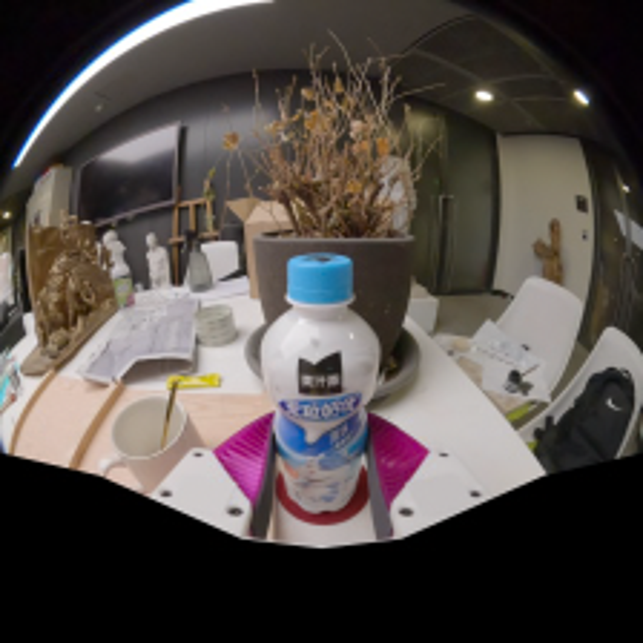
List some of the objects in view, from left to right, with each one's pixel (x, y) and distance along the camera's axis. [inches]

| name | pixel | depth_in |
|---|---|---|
| white mug | [136, 432] | 7.0 |
| white plaster bust | [159, 262] | 72.2 |
| gray glass vase | [199, 277] | 29.2 |
| yellow packet | [202, 380] | 13.4 |
| stacked round container | [213, 325] | 17.0 |
| white chair | [222, 256] | 60.7 |
| cardboard box | [259, 216] | 24.2 |

